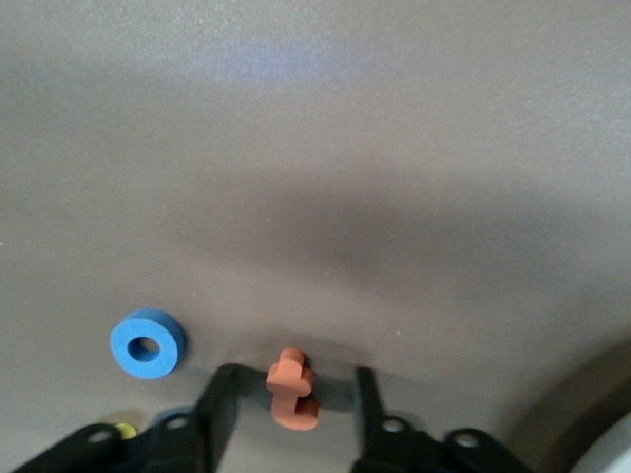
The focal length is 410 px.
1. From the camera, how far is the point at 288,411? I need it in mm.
149mm
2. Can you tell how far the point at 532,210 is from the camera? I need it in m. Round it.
0.13m
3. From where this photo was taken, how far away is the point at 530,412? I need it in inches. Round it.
6in
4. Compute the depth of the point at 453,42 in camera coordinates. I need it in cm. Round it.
12cm
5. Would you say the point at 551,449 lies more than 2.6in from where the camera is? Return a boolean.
True
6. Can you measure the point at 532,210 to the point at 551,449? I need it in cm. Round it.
10cm
